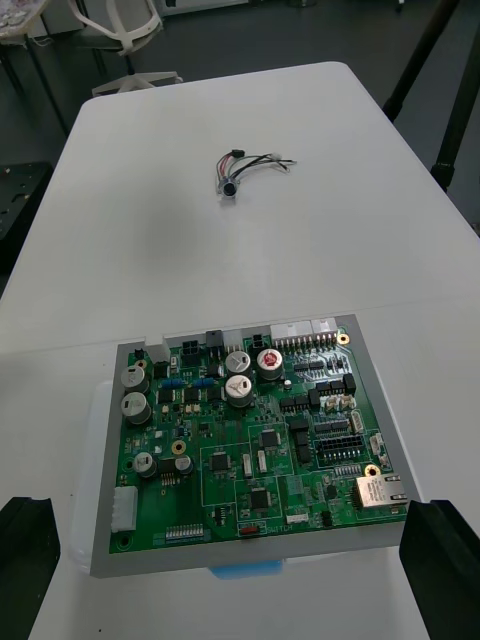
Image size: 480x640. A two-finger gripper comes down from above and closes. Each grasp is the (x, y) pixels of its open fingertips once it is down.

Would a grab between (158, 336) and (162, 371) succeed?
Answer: Yes

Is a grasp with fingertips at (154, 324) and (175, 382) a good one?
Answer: Yes

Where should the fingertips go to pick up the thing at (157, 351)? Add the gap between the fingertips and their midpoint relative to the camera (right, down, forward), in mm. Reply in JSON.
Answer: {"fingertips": [[156, 332], [164, 376]], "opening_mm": 43, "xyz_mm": [-57, 25, 302]}

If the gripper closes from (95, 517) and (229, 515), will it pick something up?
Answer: No

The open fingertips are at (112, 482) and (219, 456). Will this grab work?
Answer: Yes

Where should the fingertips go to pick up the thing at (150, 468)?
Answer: [[135, 448], [197, 484]]

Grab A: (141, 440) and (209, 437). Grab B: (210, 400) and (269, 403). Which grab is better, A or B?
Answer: B

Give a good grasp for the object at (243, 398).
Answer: [[217, 410], [265, 389]]

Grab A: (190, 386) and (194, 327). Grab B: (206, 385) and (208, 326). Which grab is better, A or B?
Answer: A

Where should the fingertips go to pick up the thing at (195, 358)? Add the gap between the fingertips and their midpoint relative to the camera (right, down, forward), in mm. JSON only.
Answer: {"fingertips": [[189, 328], [197, 386]], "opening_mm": 54, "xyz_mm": [-31, 26, 300]}

